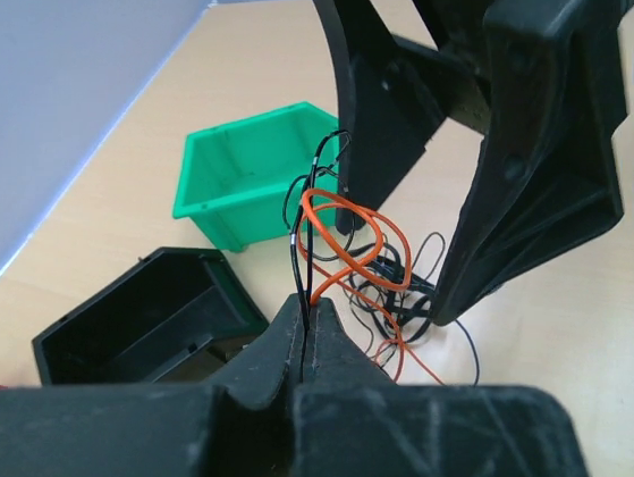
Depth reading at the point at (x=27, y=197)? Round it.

about 61 centimeters

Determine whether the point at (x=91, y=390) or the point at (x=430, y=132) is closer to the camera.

the point at (x=91, y=390)

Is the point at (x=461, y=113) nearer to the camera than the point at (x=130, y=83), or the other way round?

the point at (x=461, y=113)

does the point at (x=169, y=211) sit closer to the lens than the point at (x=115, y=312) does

no

